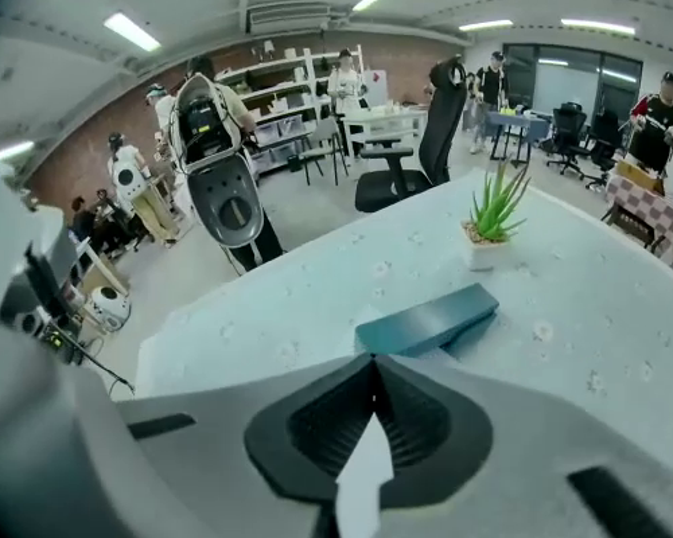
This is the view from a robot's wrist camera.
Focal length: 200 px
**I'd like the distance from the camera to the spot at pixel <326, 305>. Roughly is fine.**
As far as I can tell, the spot at pixel <326, 305> is 0.2m from the camera.

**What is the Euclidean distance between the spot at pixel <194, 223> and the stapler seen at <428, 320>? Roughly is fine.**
The distance of the spot at pixel <194, 223> from the stapler seen at <428, 320> is about 3.3m.

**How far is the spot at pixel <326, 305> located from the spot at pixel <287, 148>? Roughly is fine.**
Between the spot at pixel <326, 305> and the spot at pixel <287, 148>, the distance is 3.8m.

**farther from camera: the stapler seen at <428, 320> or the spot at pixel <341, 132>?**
Comparing the stapler seen at <428, 320> with the spot at pixel <341, 132>, the object at greater depth is the spot at pixel <341, 132>.

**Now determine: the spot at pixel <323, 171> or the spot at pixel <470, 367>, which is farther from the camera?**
Between the spot at pixel <323, 171> and the spot at pixel <470, 367>, the object deeper in the scene is the spot at pixel <323, 171>.

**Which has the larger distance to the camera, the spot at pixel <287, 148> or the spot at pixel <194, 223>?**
Of the pair the spot at pixel <287, 148> and the spot at pixel <194, 223>, the one farther out is the spot at pixel <287, 148>.

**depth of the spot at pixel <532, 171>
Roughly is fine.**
From where the picture was taken, the spot at pixel <532, 171> is about 1.9m away.

